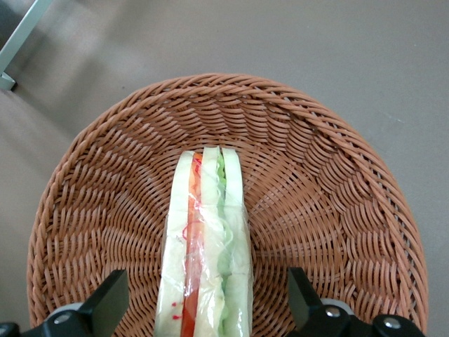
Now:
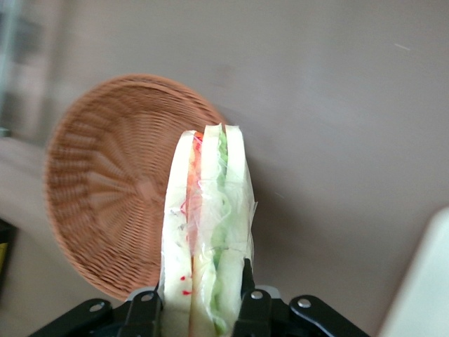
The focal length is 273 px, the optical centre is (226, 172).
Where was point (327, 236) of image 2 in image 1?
out of view
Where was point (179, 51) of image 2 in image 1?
[325, 73]
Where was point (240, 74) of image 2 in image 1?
[411, 142]
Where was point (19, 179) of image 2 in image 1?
[4, 157]
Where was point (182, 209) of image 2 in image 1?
moved
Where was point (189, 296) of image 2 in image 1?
moved
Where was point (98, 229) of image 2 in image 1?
hidden
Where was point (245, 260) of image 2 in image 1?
on the gripper
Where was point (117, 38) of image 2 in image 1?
[235, 20]
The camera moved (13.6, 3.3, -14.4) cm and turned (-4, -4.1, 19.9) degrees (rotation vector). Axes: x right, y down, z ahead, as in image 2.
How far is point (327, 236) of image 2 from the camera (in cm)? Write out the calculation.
Same point in image 1: out of view, so can't triangulate
Depth by eye ≈ 34.5 cm
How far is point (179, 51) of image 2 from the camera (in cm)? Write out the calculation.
Same point in image 1: (325, 73)
Lens distortion: small
Without the rotation = (325, 73) rotated by (4, 4.1, -19.9) degrees = (305, 15)
Shift in x = 305 - 179 = 126 px
Pixels from centre = 305 - 226 = 79 px
Depth = (focal length * move right - pixels from centre * move ahead) / shift = (273 * 13.6 - 79 * (-14.4)) / 126 = (3712.8 - (-1137.6)) / 126 = 4850.4 / 126 = 38.5 cm
